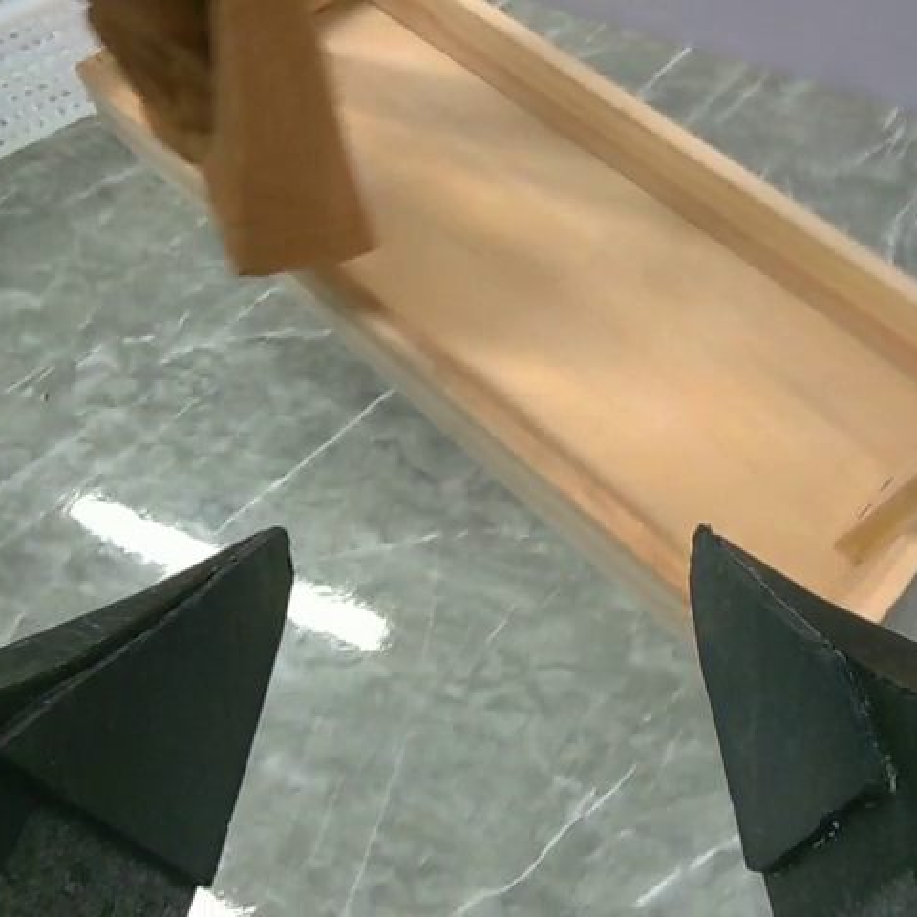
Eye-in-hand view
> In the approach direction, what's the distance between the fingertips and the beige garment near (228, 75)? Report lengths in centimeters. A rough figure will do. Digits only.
19
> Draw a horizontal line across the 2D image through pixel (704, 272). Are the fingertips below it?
yes
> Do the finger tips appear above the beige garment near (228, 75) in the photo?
no
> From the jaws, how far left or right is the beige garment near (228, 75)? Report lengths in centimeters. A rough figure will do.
left by 10
